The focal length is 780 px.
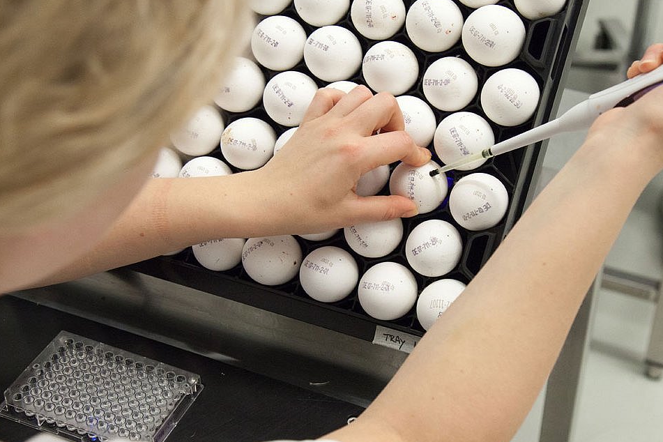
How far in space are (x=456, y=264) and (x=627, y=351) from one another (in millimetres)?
1067

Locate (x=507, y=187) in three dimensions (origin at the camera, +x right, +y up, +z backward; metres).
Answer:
(0.18, 0.03, -0.78)

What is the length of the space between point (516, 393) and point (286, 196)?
29cm

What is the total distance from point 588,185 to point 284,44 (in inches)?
15.8

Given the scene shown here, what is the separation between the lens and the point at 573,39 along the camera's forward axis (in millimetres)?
821

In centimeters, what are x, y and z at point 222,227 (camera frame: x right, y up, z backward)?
(-11, -1, -76)

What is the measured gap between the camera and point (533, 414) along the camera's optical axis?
1594 mm

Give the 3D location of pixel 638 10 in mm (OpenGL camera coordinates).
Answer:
(805, 552, -2019)

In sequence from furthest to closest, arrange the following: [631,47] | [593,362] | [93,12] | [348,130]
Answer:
1. [631,47]
2. [593,362]
3. [348,130]
4. [93,12]

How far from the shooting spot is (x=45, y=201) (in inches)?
15.2

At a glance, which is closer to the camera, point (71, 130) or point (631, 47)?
point (71, 130)

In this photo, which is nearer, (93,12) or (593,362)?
(93,12)

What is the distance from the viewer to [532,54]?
841 mm

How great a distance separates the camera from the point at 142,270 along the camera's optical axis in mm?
825

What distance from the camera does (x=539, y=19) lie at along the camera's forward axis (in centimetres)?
82

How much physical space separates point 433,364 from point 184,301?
1.16 feet

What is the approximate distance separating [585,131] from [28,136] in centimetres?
83

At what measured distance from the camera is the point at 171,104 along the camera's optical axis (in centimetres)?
40

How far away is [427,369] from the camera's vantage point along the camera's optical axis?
589mm

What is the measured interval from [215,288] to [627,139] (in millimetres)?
425

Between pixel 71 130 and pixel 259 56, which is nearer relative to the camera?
pixel 71 130

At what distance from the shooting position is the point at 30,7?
0.35m

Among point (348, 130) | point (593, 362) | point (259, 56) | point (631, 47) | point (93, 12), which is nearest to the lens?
point (93, 12)
